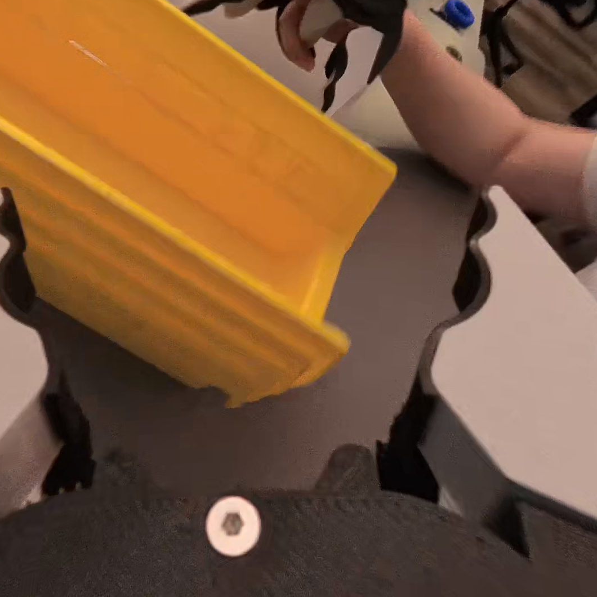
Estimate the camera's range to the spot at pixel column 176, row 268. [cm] 17.2 centimetres.
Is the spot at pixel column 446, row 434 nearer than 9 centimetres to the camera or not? Yep.
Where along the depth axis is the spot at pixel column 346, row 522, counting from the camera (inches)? 2.2 inches.
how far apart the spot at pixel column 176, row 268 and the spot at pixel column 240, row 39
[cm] 40.5 centimetres.
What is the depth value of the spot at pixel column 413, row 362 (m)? 0.437 metres.
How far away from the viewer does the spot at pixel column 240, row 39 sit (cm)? 46.3 centimetres.
